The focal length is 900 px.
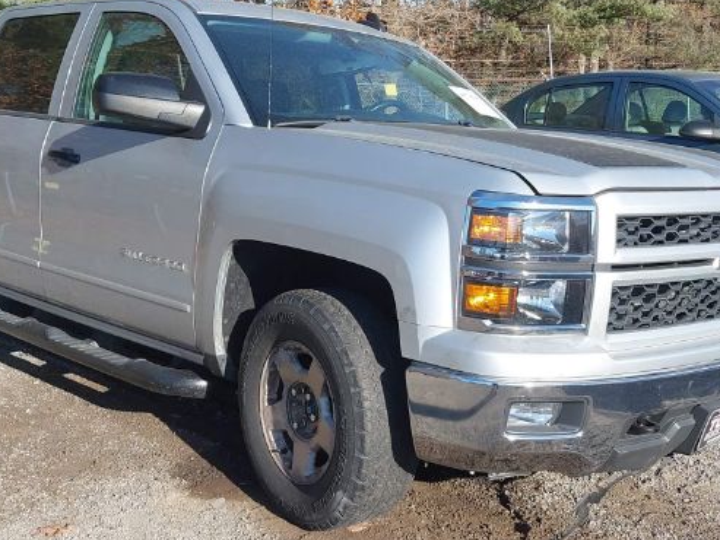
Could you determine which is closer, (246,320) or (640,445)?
(640,445)

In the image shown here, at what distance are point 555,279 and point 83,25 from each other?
9.47ft

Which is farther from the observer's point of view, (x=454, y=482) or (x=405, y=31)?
(x=405, y=31)

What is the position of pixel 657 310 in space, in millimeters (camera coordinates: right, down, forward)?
(996, 135, 2992)

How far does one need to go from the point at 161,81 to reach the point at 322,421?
1.49 metres

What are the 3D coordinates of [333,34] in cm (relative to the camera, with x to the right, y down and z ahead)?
(-13, -114, 437)

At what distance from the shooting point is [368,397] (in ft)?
9.86

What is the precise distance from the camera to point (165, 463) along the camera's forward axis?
4067mm

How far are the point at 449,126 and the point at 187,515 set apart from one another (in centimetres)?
198

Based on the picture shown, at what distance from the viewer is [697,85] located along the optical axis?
25.4 feet

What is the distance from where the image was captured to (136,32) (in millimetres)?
4228

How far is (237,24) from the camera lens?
4092 mm

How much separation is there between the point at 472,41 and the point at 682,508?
51.8 feet

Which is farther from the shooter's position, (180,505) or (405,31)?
(405,31)

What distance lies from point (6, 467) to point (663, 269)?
9.62 feet

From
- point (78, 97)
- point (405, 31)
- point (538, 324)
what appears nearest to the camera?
point (538, 324)

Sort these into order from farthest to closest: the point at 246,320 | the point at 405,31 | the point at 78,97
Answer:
the point at 405,31
the point at 78,97
the point at 246,320

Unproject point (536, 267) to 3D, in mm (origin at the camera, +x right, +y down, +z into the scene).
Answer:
(537, -6, 2725)

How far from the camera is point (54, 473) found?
3.96 m

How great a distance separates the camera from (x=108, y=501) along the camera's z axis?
12.1 ft

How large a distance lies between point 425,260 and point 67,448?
230cm

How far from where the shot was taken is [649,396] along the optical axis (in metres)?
2.88

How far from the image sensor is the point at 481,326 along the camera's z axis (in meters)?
2.77
